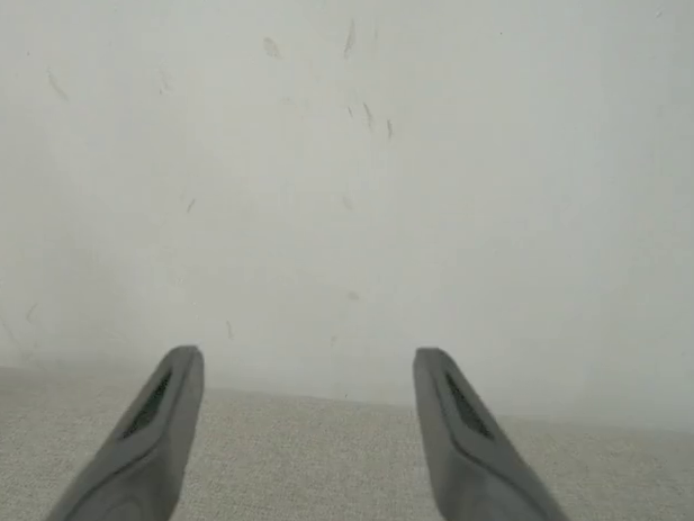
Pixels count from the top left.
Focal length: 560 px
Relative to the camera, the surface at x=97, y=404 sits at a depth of forty centimetres.
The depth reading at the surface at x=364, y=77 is forty-six centimetres.
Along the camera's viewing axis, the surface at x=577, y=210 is forty-seven centimetres out.
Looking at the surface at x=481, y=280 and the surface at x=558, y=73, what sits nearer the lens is the surface at x=558, y=73.
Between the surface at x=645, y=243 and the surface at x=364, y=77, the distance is twenty-seven centimetres.
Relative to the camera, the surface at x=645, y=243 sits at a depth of forty-eight centimetres.
